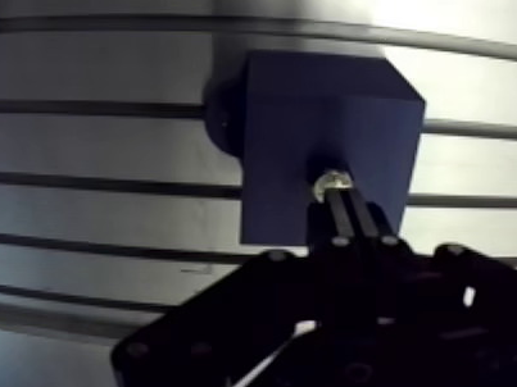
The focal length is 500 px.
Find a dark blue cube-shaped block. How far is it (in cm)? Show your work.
Position in the image: (334, 105)
Edges: (244, 147), (416, 152)
Span in the image = sqrt((416 - 244)**2 + (152 - 147)**2) = 172 px
True span ~ 7.3 cm
Depth = focal length * true span / span in the image = 500 * 7.3 / 172 = 21.2 cm
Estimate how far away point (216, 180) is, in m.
0.290
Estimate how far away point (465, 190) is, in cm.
29.1
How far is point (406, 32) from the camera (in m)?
0.254
